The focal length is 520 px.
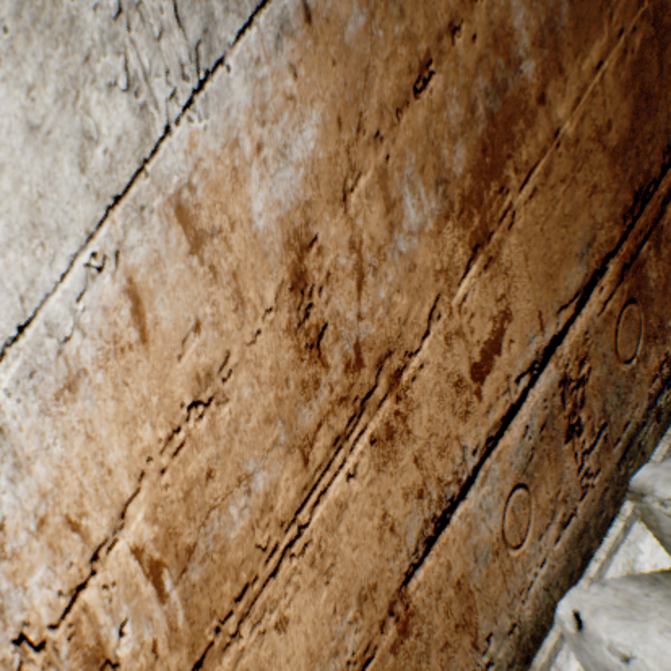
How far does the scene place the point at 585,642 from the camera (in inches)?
41.2

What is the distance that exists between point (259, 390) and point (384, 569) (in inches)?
16.4

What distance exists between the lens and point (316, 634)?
90 centimetres

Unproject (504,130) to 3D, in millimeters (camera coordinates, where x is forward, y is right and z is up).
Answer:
(999, 295, 364)

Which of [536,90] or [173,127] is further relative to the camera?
[536,90]

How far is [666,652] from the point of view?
0.94 m

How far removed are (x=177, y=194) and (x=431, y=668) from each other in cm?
98

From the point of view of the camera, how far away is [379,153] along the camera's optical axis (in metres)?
0.90

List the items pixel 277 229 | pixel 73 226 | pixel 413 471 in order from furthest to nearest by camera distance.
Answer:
pixel 413 471
pixel 277 229
pixel 73 226

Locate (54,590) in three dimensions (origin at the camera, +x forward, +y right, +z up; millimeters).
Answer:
(716, -423, -383)

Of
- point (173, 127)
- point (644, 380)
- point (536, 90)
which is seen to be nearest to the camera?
point (173, 127)

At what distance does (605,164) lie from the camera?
110cm

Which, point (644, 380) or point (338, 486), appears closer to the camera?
point (338, 486)

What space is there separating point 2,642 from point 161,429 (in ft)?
1.26

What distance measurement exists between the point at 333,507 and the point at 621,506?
68 cm

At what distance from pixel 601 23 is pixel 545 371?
2.17 feet

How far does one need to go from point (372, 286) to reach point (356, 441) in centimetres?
27

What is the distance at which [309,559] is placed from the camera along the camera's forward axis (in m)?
0.88

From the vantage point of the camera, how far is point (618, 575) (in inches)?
44.7

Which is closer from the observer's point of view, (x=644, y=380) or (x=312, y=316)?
(x=312, y=316)

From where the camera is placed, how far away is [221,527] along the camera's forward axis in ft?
2.68

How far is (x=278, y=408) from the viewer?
0.85 m

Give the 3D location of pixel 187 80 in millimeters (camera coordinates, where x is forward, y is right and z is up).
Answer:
(767, -222, 373)
